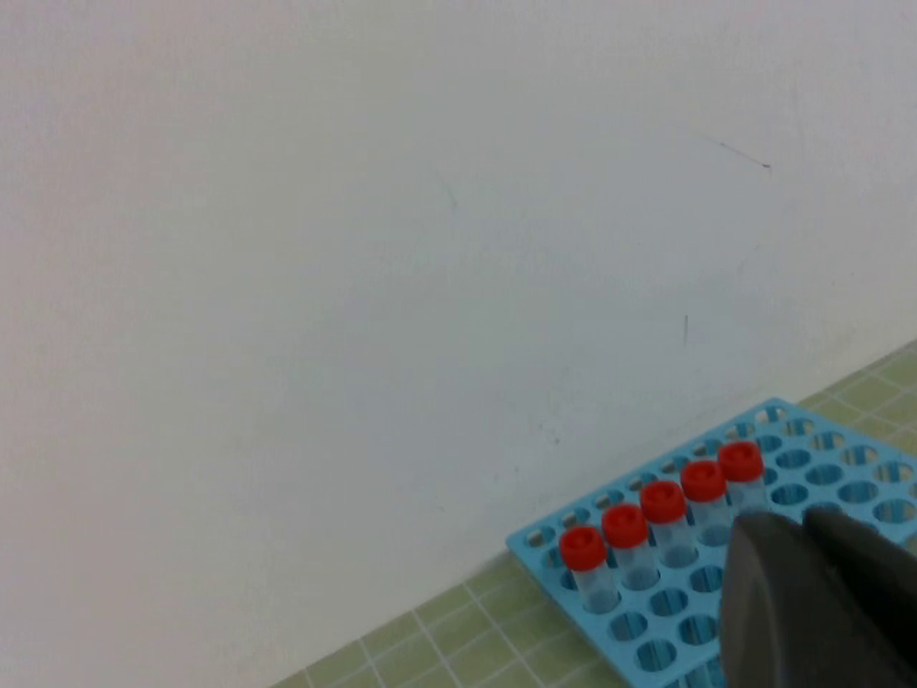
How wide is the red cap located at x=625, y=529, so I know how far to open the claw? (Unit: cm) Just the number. 2.8
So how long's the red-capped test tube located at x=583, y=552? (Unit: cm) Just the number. 6.4
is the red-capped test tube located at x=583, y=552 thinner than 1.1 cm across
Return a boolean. false
